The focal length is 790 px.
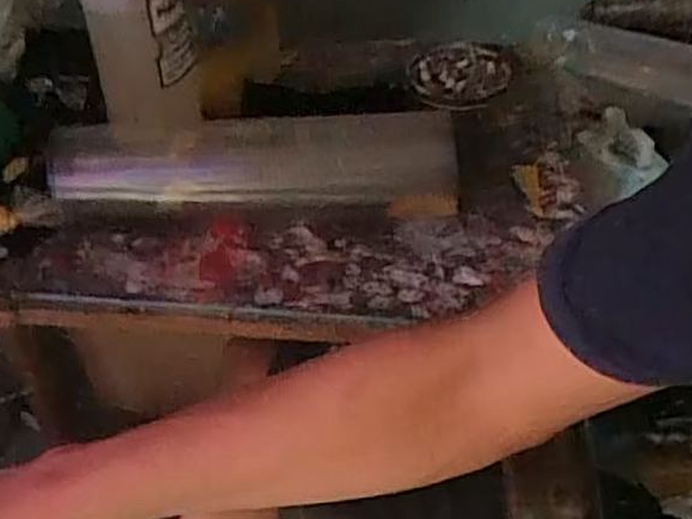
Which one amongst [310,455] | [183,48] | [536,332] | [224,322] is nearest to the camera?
[536,332]

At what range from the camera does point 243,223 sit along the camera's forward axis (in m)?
0.619

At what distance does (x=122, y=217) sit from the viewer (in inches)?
24.10

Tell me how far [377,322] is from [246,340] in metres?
0.096

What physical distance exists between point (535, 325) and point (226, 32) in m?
0.589

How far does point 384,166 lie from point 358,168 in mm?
21

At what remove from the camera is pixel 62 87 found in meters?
0.785

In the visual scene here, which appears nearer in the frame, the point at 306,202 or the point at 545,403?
the point at 545,403

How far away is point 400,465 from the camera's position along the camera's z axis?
1.314 ft

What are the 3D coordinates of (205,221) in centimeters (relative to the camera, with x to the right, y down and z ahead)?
(-11.0, -3.0, 61.6)

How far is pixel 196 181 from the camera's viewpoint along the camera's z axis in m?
0.608

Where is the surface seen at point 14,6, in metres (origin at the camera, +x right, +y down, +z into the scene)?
(-0.344, -0.263, 0.799)

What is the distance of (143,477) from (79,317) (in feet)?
0.699

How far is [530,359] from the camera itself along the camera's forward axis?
364 mm

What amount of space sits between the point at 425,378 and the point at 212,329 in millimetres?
232

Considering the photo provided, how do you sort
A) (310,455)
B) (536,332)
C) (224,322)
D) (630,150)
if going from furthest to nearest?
(630,150), (224,322), (310,455), (536,332)

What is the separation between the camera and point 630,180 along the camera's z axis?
0.813 meters

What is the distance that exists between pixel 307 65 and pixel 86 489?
54.9 centimetres

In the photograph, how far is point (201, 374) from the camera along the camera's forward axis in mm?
598

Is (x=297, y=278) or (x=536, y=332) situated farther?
(x=297, y=278)

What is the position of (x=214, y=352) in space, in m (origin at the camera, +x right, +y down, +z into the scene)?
(-0.099, 0.069, 0.585)

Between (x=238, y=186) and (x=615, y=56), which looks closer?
(x=238, y=186)

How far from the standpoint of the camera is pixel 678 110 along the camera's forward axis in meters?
0.918
